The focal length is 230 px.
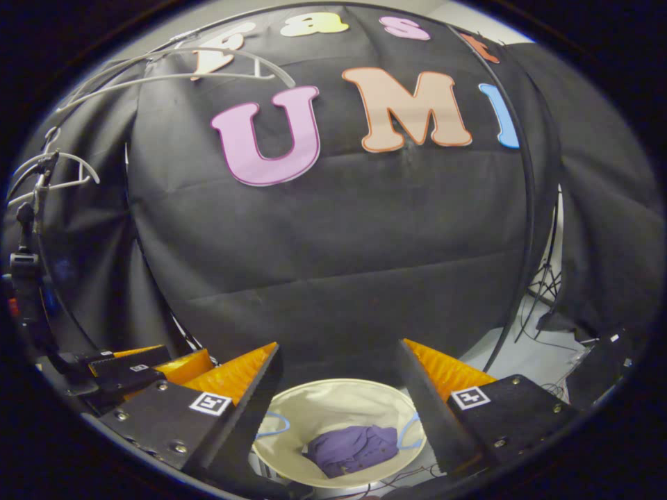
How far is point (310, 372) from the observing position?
2.174ft

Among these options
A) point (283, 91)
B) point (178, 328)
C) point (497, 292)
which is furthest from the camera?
point (497, 292)

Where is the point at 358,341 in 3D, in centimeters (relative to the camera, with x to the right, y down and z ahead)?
(7.9, 32.2, 63.2)

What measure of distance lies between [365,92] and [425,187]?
0.322m

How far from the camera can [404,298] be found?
591 millimetres

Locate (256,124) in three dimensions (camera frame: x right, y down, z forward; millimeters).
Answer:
(-201, -374, 469)

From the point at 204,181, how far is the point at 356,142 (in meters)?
0.403

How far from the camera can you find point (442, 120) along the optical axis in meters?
0.447

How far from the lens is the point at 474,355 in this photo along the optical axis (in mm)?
917

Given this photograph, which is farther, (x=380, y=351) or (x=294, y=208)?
(x=380, y=351)

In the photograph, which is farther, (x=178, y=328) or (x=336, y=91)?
(x=178, y=328)

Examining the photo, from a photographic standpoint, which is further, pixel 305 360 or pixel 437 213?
pixel 305 360

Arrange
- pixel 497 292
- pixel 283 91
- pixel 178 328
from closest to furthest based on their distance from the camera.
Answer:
1. pixel 283 91
2. pixel 178 328
3. pixel 497 292

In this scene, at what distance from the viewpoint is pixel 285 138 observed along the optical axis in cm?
48.2

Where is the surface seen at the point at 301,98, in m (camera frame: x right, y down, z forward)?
(-0.081, -0.437, 0.436)

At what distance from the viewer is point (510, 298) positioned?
63.3cm

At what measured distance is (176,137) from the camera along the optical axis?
443mm

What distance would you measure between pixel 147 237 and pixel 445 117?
920 mm

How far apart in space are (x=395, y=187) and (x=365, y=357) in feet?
1.985

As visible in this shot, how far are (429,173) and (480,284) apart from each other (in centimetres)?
42.2

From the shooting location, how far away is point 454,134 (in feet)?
1.509

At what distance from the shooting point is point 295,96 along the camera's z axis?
433 millimetres

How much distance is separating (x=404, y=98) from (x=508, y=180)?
0.415 meters
